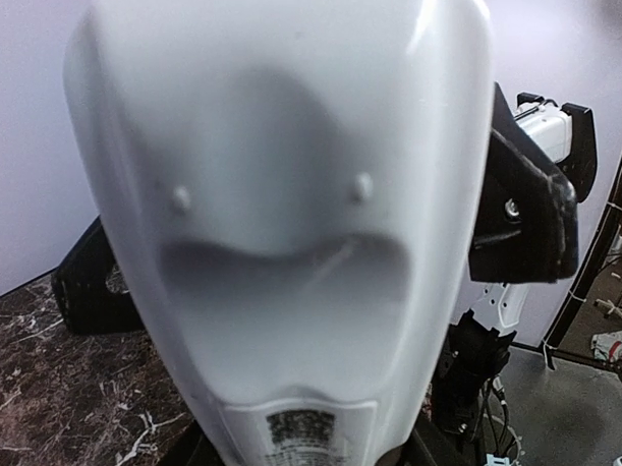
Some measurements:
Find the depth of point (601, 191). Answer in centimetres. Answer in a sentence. The distance between the lens and point (601, 191) is 51.4 cm.
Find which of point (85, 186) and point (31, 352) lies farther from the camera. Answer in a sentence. Of point (85, 186) and point (31, 352), the more remote from the camera is point (85, 186).
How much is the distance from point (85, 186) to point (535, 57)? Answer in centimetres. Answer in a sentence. The straight-line distance between point (85, 186) and point (535, 57) is 90.9 cm.
